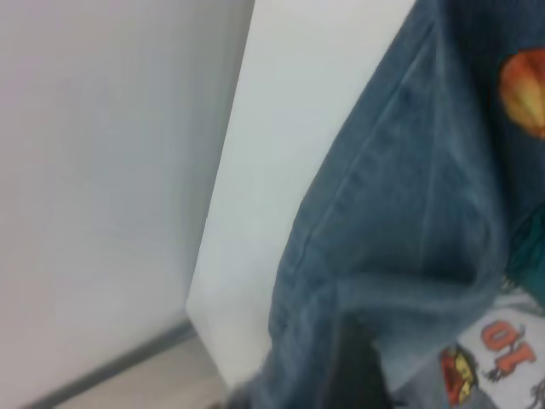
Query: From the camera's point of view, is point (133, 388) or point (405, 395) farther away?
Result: Point (133, 388)
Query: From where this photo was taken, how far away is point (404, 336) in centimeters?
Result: 10.9 cm
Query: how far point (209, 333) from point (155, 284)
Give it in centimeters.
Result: 17.8 cm
